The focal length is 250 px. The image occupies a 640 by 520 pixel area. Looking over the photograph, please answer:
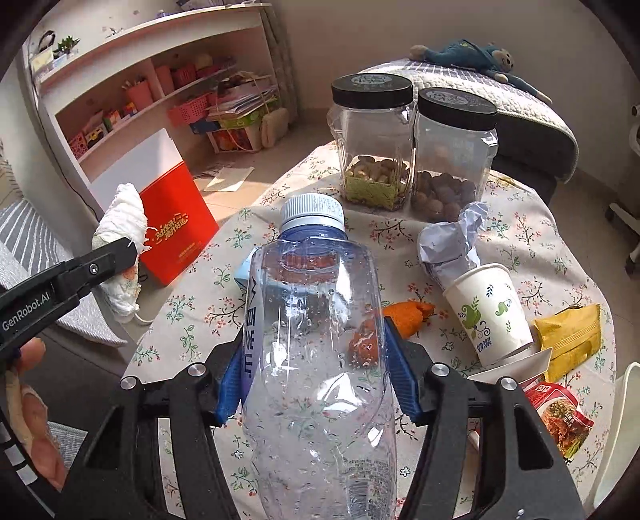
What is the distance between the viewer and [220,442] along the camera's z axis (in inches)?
6.63

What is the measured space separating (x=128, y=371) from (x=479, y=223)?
0.417m

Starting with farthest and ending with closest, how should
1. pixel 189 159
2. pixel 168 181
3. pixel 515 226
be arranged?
pixel 189 159, pixel 168 181, pixel 515 226

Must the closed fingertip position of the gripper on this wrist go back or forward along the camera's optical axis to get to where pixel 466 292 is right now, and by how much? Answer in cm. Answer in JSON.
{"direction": "forward", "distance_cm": 5.3}

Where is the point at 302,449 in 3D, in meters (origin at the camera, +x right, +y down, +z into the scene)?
(-0.006, 0.063, 0.065)

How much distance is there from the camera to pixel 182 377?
0.223 ft

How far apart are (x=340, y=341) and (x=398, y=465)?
157 mm

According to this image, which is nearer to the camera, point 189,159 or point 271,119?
point 271,119

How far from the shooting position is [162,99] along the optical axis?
68.5 centimetres

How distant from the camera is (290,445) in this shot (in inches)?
2.61

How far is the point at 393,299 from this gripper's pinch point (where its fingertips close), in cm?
13.1

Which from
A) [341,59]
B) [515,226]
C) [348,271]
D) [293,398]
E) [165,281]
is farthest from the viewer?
[341,59]

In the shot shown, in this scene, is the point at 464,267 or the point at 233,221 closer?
the point at 464,267

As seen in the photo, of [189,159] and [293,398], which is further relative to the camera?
[189,159]

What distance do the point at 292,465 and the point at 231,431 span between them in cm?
16.0

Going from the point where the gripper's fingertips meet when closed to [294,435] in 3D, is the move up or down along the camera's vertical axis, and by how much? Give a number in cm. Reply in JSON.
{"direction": "down", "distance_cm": 2.2}

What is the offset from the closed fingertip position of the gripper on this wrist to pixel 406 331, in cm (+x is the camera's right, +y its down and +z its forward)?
(7.5, 2.5, 7.3)

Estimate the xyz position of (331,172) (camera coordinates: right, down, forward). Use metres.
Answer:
(0.018, -0.143, 0.379)

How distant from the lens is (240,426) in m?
0.179

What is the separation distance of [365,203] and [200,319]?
0.254 meters

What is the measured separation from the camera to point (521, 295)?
207 millimetres

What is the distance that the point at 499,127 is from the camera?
0.352 metres

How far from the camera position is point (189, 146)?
1.080 meters

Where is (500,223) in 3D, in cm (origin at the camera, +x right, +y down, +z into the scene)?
(24.2, -5.1, 26.6)

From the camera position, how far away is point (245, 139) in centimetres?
103.1

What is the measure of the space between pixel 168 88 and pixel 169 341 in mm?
1060

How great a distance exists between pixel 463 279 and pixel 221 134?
4.121ft
